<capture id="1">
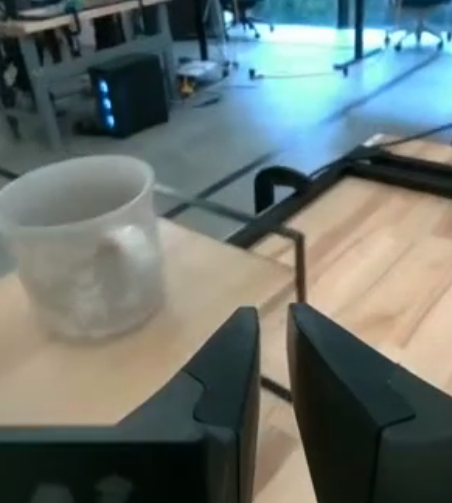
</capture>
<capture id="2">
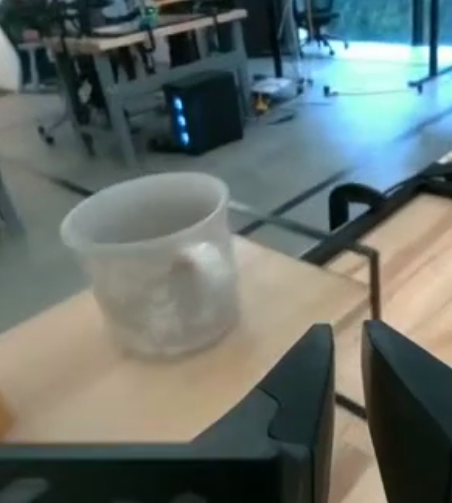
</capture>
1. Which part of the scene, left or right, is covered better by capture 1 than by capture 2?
right
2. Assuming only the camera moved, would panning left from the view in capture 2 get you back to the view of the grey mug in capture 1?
no
